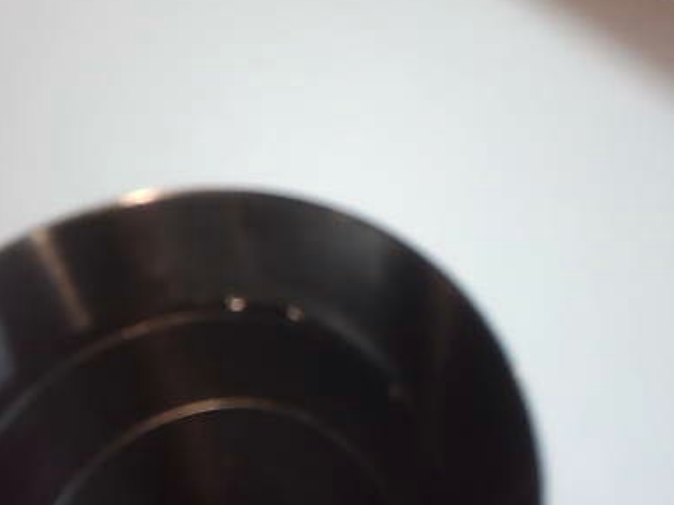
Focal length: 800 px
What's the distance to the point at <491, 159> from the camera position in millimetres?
413 millimetres
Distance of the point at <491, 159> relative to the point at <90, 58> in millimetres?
214 millimetres
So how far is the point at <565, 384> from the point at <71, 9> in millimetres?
314 millimetres
